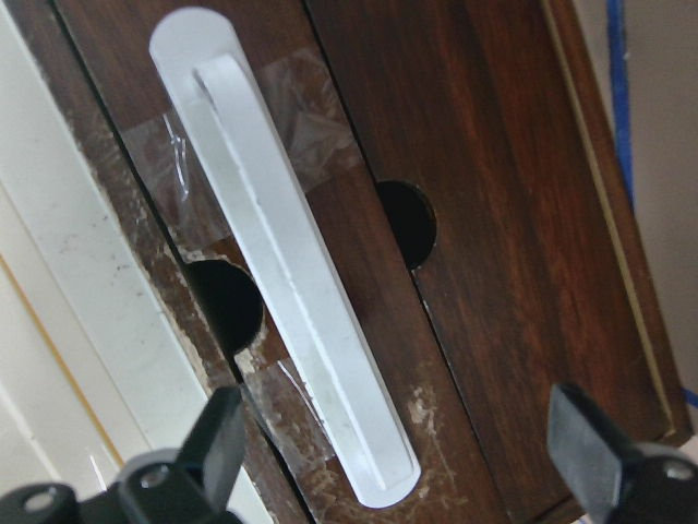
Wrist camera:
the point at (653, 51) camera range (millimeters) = 195
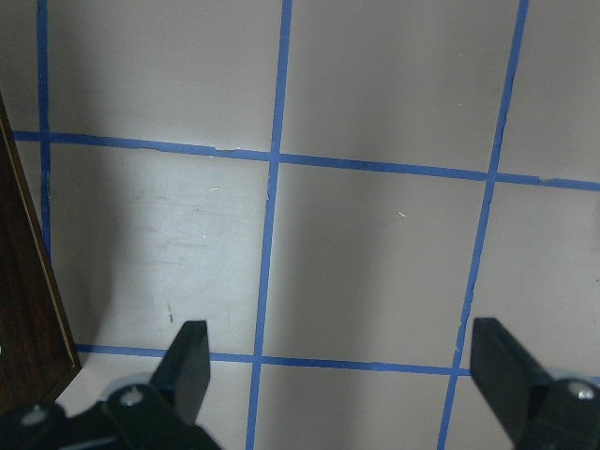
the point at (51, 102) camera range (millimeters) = 442
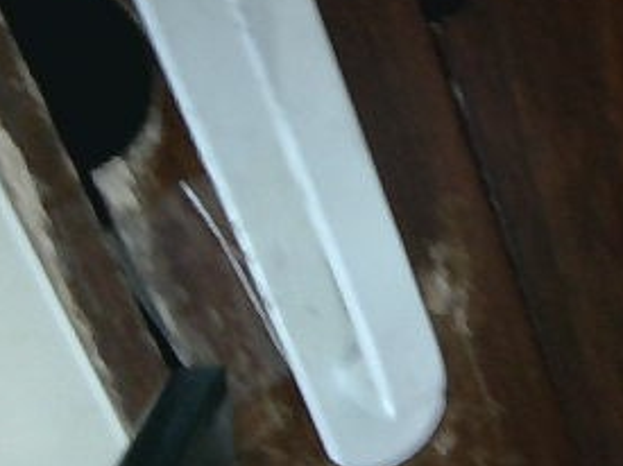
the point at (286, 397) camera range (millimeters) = 237
